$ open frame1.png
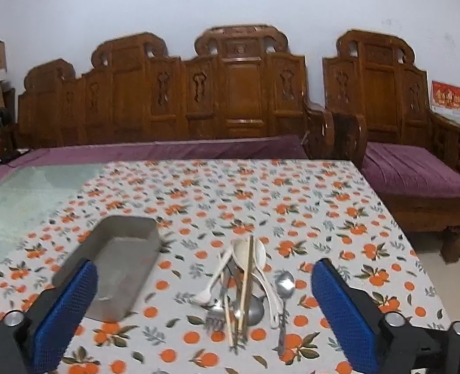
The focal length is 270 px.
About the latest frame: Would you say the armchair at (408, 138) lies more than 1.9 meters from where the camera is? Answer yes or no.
No.
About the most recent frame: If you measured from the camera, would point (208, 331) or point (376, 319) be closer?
Point (376, 319) is closest.
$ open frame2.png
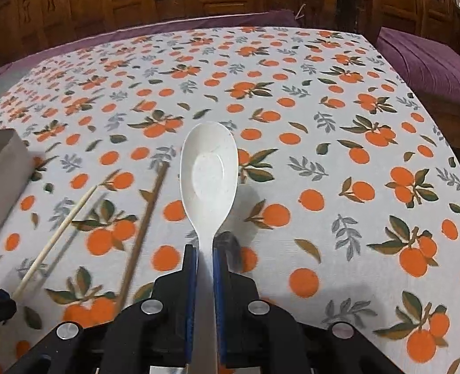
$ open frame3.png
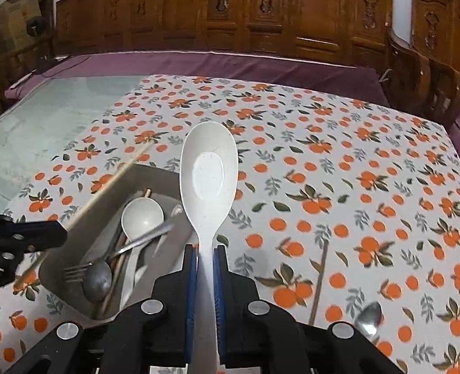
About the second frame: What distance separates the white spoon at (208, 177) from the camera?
Close to 0.14 meters.
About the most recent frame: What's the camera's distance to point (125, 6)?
Around 1.25 meters.
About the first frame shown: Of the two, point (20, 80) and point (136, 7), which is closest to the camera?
Point (136, 7) sits closer.
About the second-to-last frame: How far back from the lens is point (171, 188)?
I'd estimate 0.23 meters.
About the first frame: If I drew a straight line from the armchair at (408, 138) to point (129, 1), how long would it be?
approx 1.88 meters
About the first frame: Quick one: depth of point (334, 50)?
About 1.33 meters from the camera.
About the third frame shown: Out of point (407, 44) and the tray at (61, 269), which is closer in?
Should be the tray at (61, 269).
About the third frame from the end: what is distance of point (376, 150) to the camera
About 1.21 meters from the camera.
